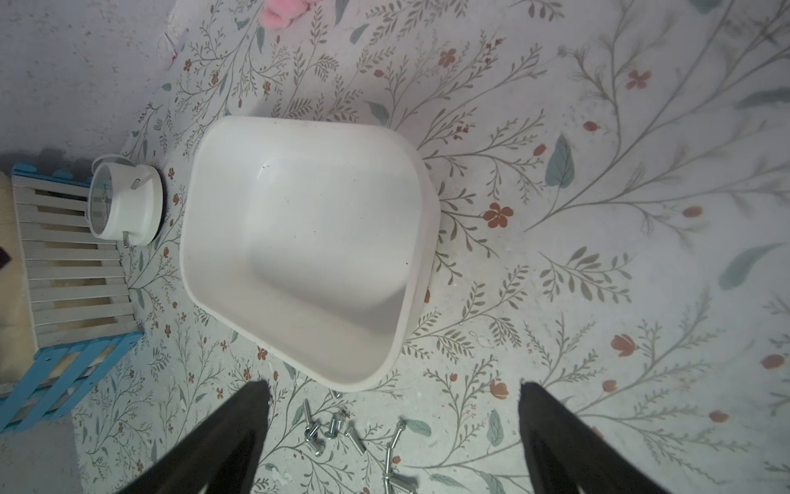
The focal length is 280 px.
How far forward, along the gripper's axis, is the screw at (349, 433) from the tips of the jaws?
9.0 centimeters forward.

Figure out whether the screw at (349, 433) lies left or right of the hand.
Hmm, left.

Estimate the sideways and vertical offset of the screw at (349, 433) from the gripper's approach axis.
Move 3.9 centimeters left and 17.0 centimeters down.

